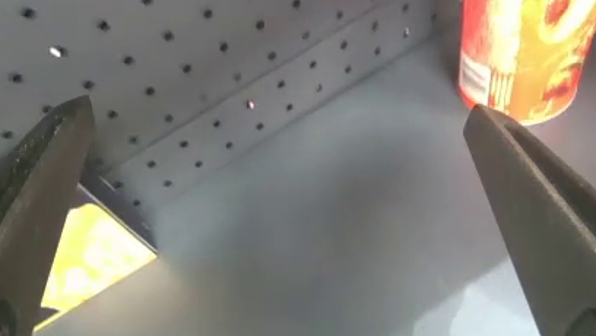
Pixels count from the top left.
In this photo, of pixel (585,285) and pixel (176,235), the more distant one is pixel (176,235).
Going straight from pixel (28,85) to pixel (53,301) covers 5.4 inches.
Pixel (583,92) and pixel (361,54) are 5.5 inches apart.
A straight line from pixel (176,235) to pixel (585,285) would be 10.2 inches long.
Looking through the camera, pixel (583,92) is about 12.6 inches away.
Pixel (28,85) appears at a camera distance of 8.6 inches.
